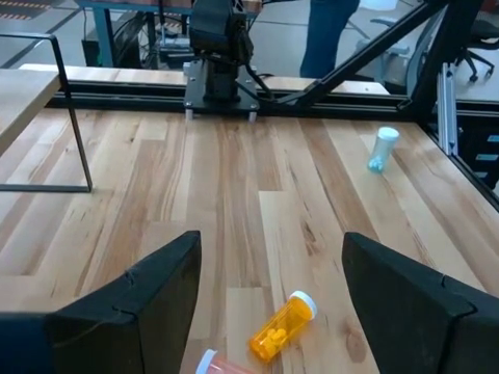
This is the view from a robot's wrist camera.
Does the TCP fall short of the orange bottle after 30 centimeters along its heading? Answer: Nope.
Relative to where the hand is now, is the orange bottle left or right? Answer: Right.
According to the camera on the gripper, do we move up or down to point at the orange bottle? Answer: Down.
